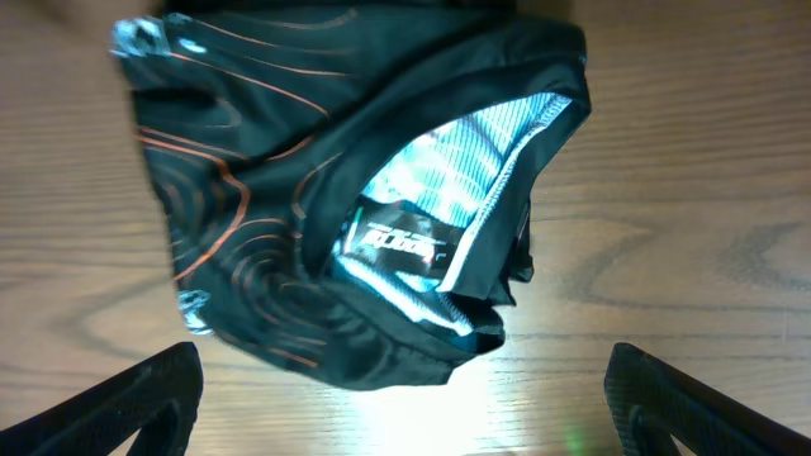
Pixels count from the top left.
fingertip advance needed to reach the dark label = 9.9 cm
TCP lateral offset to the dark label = left: 0.3 cm
